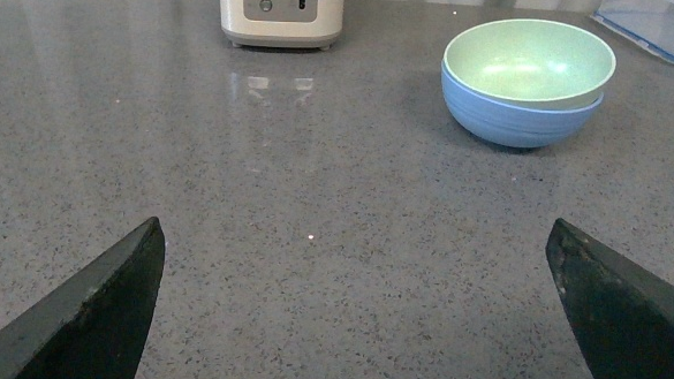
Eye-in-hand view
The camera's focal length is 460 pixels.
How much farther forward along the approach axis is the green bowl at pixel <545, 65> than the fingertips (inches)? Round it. about 14 inches
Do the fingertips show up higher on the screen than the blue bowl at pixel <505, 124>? no
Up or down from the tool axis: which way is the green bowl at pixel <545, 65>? down
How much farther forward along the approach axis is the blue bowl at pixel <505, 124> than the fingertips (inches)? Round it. about 10 inches
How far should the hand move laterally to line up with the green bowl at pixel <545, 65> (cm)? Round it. right by 23 centimeters
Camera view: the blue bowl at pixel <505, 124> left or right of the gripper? right
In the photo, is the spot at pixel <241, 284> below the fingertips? yes
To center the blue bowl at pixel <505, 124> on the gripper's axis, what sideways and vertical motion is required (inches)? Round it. right by 6 inches, down by 4 inches
